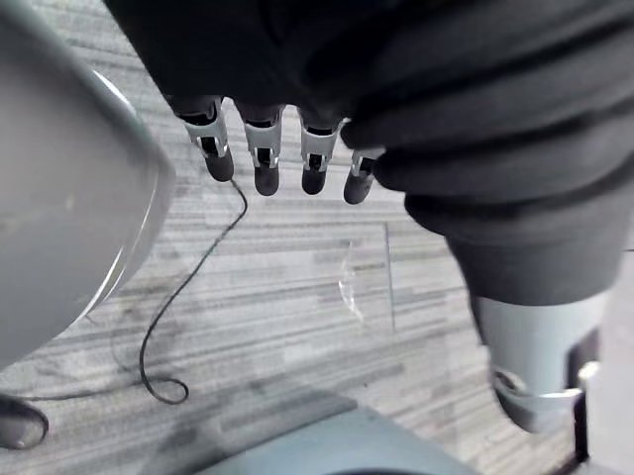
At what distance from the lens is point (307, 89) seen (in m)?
0.071

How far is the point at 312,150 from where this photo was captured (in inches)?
6.42

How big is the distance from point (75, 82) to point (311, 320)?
1.982 feet

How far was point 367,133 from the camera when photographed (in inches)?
2.85

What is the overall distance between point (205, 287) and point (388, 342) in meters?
0.501

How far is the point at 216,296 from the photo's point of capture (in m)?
0.596

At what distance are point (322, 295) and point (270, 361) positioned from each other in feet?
0.614

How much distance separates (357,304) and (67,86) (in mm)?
690

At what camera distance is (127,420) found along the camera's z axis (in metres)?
0.506

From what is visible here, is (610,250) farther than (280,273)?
No

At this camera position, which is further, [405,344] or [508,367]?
[405,344]

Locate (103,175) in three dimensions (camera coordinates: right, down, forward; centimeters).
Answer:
(-13.8, -4.5, 18.4)

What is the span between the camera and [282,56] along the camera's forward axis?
0.204 ft

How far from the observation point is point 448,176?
0.067 m

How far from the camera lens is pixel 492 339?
0.126 metres

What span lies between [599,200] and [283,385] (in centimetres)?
68.4

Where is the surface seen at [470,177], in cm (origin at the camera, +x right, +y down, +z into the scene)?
(3.0, -1.5, 6.3)

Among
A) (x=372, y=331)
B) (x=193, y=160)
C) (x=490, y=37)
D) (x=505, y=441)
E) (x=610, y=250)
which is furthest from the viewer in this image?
(x=505, y=441)

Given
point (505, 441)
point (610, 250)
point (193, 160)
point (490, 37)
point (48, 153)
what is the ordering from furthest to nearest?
point (505, 441), point (193, 160), point (48, 153), point (610, 250), point (490, 37)

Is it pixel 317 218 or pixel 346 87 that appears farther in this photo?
pixel 317 218

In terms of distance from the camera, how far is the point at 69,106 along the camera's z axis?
159mm

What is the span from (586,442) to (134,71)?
77.72 inches

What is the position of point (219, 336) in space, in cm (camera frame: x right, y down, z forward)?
(-21.3, 17.8, 59.3)
